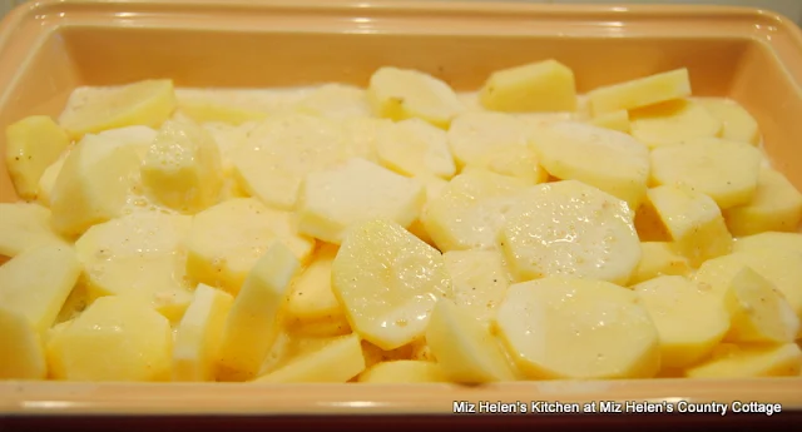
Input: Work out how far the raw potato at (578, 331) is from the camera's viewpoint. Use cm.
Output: 40.3 cm.
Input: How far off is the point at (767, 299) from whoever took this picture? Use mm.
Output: 419 mm.
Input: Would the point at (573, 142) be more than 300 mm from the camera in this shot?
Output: Yes.
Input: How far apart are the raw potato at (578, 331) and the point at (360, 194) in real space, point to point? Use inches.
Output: 4.5 in.
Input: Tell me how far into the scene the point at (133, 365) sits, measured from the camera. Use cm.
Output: 40.3 cm.
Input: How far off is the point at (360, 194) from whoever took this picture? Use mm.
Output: 466 mm.
